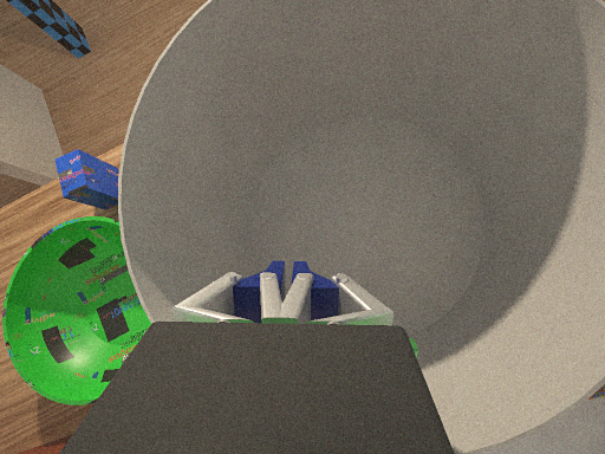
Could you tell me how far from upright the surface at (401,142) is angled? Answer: 90°
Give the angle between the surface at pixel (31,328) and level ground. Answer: 66°
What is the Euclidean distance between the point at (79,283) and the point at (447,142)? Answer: 0.362 m
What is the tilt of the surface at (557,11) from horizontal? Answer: 90°
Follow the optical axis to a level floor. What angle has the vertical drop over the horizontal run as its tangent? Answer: 78°
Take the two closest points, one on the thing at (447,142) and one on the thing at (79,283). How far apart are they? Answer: 0.049 m
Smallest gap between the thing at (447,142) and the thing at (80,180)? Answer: 0.118 m
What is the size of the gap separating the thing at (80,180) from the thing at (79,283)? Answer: 0.020 m
